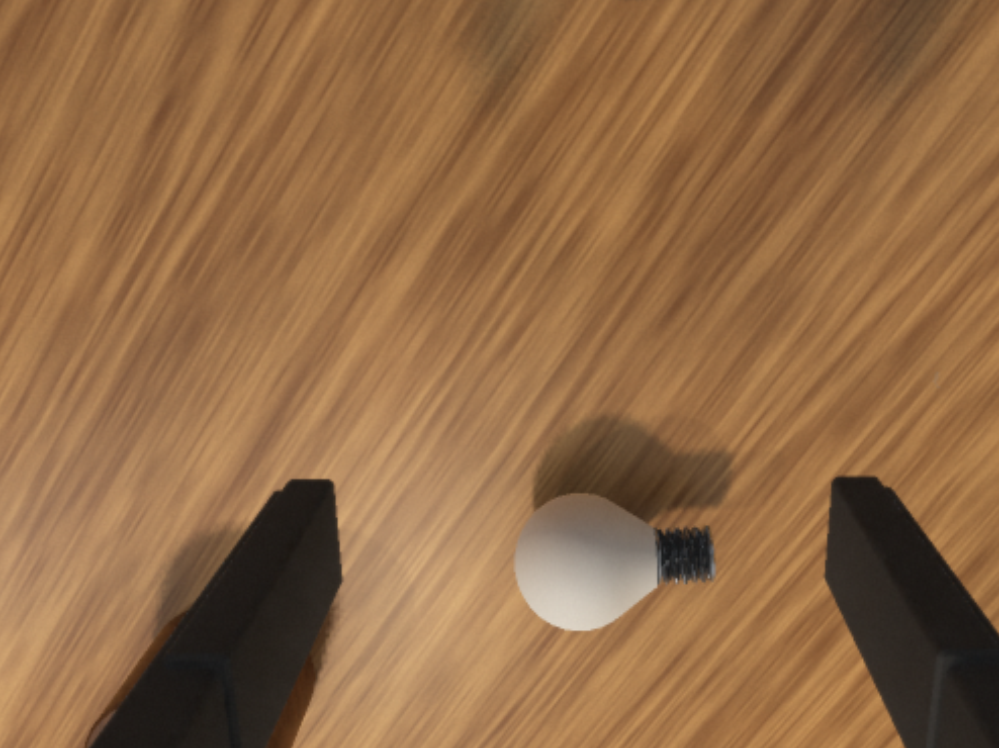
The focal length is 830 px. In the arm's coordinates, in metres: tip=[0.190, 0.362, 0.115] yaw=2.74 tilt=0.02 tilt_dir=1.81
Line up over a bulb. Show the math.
Bulb: at (601, 561)
Where the gripper would land: (578, 343)
Offset right in the picture ≈ 0.005 m
Offset up in the picture ≈ -0.042 m
Picture right, in the arm's axes = (cos(yaw), sin(yaw)) = (cos(2.74), sin(2.74)) = (-0.920, 0.391)
Picture up, in the arm's axes = (-sin(yaw), cos(yaw)) = (-0.391, -0.920)
Move = offset right × picture right + offset up × picture up = 0.005 × (-0.920, 0.391) + (-0.042) × (-0.391, -0.920) = (0.012, 0.041) m
New position = tip + move = (0.190, 0.362) + (0.012, 0.041) = (0.202, 0.403) m
Length of the move = √(0.012² + 0.041²) = 0.043 m
Lined up to begin with (within 0.02 m)? 0.043 ≥ 0.02, so no
